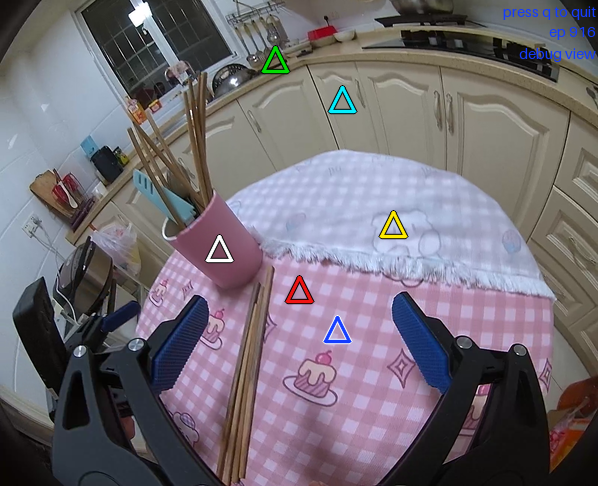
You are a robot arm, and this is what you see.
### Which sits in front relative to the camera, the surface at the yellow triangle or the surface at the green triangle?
The surface at the yellow triangle

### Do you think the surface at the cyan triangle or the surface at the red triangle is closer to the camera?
The surface at the red triangle

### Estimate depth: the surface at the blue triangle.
Approx. 203 millimetres

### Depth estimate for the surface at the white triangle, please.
Approx. 238 millimetres

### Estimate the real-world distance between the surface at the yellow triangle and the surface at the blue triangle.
Approx. 130 millimetres

